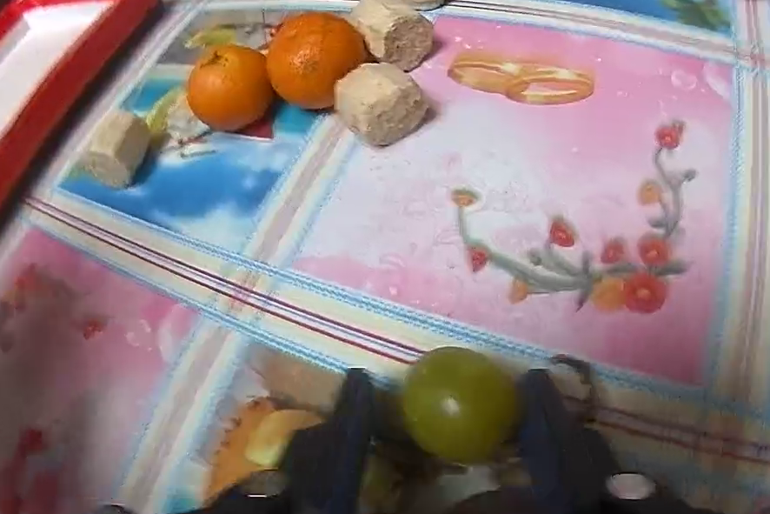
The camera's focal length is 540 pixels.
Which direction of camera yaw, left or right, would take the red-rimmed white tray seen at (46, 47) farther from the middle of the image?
Right.

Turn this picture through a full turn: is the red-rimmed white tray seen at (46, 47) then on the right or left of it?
Left.

